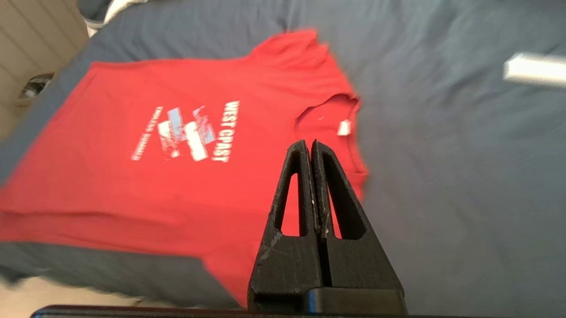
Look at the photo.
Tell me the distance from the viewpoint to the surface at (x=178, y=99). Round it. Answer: 59cm.
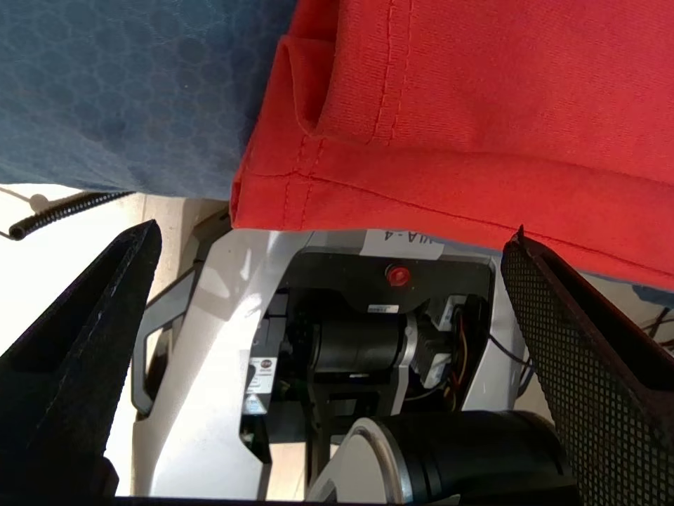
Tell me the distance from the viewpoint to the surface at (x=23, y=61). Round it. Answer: 11cm.
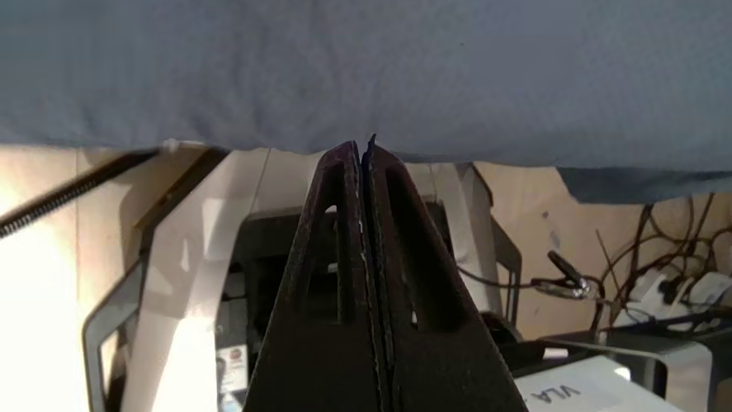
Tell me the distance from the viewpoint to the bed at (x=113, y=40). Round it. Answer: 20cm.
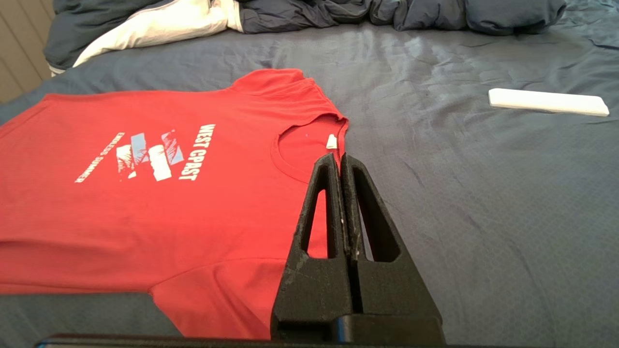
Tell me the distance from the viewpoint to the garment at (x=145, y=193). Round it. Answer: 42cm.
